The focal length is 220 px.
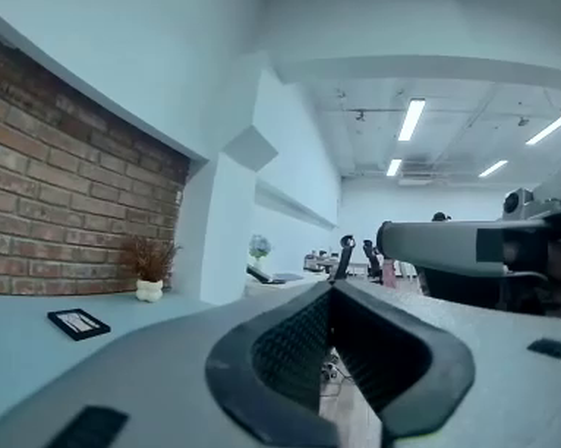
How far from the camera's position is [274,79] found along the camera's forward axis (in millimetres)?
1256

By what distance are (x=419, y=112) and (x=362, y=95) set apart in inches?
34.20

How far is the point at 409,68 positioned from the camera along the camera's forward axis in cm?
98.3

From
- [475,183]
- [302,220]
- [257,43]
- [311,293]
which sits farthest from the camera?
[475,183]

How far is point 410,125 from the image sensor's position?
278.3 centimetres

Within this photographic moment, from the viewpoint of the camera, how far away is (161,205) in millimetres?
1063

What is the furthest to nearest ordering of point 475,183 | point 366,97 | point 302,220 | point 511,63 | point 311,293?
point 475,183, point 302,220, point 366,97, point 511,63, point 311,293

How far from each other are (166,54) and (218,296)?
3.891 ft

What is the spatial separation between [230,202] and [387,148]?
379.2 cm

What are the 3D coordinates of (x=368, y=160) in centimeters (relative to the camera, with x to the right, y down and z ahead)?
(194.1, -138.8, 449.4)

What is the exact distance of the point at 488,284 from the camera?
9.8 cm

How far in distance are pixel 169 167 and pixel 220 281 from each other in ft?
2.115

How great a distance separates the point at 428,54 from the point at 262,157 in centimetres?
122.2

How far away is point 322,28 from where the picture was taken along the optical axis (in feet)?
3.593

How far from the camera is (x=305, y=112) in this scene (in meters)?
2.630

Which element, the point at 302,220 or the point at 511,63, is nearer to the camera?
the point at 511,63

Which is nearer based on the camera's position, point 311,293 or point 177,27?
point 311,293

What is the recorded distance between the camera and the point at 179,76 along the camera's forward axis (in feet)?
2.765

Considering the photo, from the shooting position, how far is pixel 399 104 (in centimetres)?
259.6

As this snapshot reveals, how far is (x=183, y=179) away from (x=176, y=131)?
0.317 m

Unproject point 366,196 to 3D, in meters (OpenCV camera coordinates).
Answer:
(1.952, -0.576, 4.745)

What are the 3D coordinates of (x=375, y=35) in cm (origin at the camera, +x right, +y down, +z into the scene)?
(55.2, -115.5, 96.0)

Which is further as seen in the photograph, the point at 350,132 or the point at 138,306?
the point at 350,132
